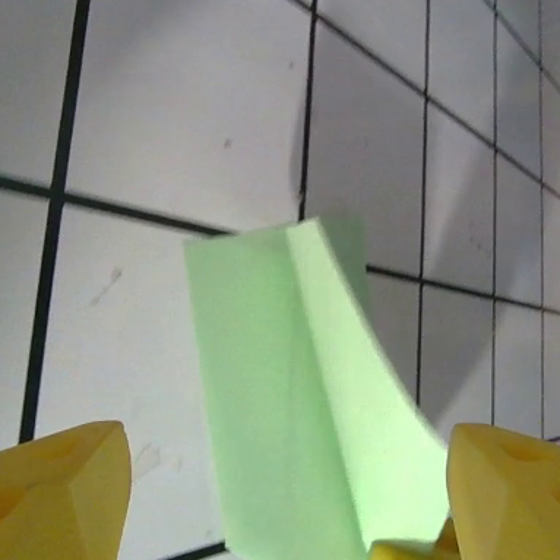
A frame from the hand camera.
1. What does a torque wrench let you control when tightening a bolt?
The tightening torque applied
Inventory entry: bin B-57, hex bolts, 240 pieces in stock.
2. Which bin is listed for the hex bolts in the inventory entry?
The hex bolts are listed in bin B-57.
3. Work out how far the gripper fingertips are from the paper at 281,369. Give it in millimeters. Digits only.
118
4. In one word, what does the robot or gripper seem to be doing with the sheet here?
Folding
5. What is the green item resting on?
The green item is lying on a white tiled surface with dark grout lines.
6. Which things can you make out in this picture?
I can see a creased light green sheet, white tiles with dark lines between them, and yellow gripper fingers.
